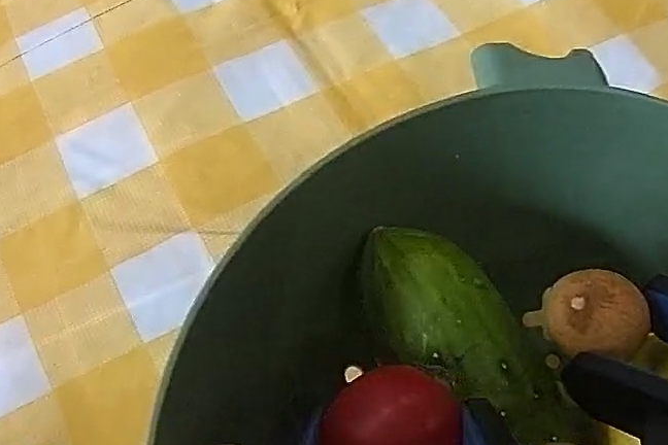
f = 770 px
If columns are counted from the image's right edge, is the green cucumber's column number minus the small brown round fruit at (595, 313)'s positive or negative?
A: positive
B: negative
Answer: A
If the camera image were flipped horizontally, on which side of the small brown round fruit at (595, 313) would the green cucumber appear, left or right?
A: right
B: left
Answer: A
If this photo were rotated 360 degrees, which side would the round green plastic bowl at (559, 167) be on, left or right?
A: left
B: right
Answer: B
